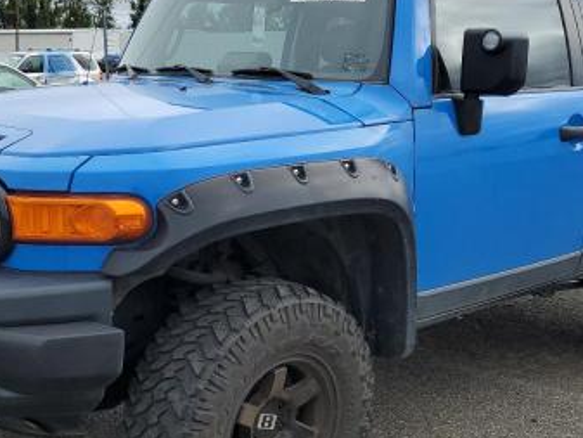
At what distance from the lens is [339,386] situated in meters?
2.88

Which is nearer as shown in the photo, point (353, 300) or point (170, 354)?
point (170, 354)

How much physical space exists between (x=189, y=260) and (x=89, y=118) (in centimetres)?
54

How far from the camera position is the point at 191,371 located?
98.7 inches

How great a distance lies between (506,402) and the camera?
4174 millimetres

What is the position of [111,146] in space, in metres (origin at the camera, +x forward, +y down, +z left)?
(2.49, -0.20, 0.50)

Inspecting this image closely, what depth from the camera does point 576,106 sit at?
3861mm

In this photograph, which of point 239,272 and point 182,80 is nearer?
point 239,272

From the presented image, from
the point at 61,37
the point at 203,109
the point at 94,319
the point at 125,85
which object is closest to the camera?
the point at 94,319

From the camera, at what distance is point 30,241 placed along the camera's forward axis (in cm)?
241

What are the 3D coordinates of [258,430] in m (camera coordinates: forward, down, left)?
(2.76, 0.66, 0.10)

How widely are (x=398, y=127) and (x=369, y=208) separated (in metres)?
0.37

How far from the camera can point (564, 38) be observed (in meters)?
3.95

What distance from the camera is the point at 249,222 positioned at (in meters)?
2.60

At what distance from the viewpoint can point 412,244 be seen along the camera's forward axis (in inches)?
121

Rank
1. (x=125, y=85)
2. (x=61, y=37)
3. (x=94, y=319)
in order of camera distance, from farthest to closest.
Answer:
(x=61, y=37) → (x=125, y=85) → (x=94, y=319)

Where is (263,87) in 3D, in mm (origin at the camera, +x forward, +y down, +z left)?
(3265, -478, 102)

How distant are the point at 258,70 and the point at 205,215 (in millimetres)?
1095

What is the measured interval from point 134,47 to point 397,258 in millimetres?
1780

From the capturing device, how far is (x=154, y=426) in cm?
251

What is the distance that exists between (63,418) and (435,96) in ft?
5.63

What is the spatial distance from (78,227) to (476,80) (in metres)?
1.47

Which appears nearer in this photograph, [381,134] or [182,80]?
[381,134]
